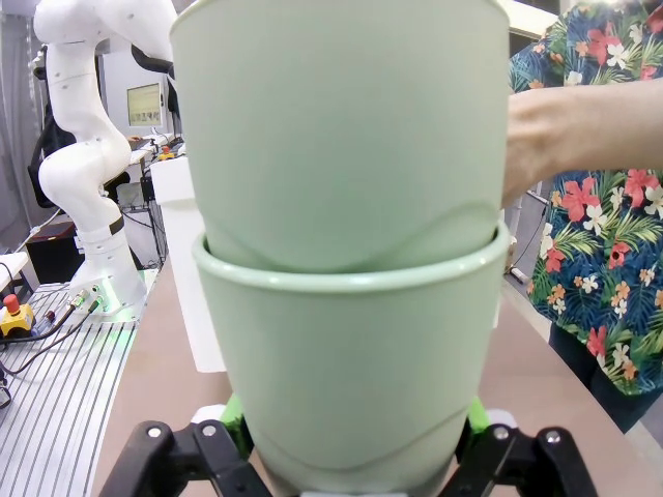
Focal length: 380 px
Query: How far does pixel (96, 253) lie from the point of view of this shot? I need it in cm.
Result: 72.4
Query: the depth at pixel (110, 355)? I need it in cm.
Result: 66.1
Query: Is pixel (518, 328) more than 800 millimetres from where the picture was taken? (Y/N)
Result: N
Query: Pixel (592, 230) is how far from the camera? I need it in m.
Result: 0.506
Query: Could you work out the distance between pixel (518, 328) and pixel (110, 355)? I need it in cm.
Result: 76.9
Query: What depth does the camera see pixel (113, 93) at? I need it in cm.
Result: 289.7
